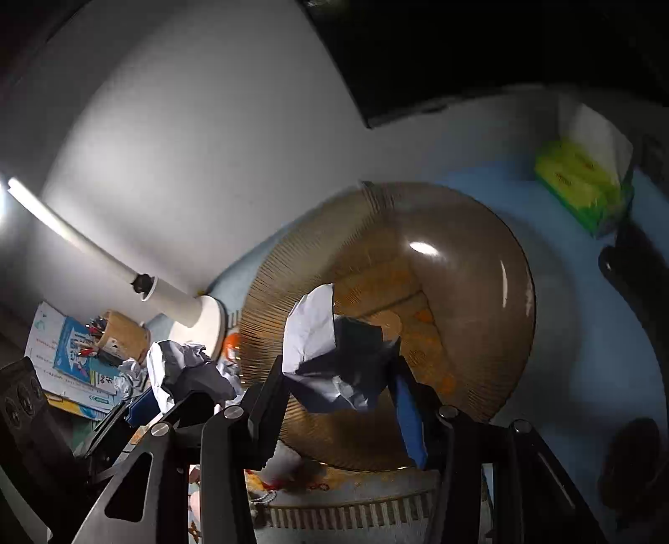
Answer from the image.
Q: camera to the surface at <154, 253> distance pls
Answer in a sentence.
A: Its depth is about 13.4 in.
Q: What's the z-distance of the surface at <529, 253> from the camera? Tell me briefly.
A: Looks like 9.7 in.
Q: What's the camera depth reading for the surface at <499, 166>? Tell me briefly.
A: 12.5 in.
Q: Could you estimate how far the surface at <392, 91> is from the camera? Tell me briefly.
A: Close to 5.7 in.
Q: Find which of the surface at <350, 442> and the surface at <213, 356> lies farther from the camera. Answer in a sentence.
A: The surface at <213, 356> is further away.
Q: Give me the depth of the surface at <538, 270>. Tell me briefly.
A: 9.1 in.
